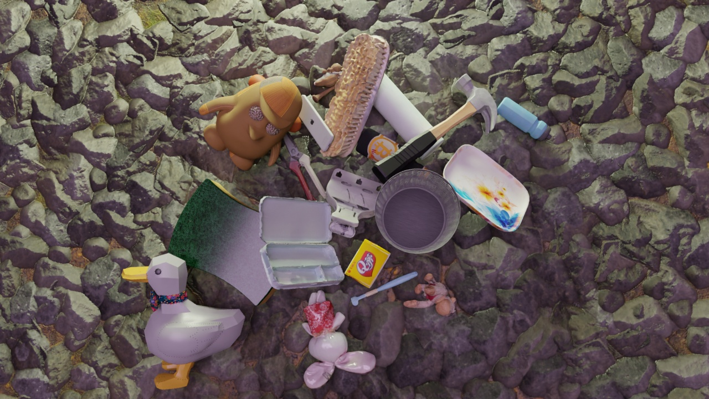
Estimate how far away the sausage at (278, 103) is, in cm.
114.1
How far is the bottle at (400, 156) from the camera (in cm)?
109.9
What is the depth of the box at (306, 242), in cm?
103.3
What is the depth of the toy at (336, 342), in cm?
106.2
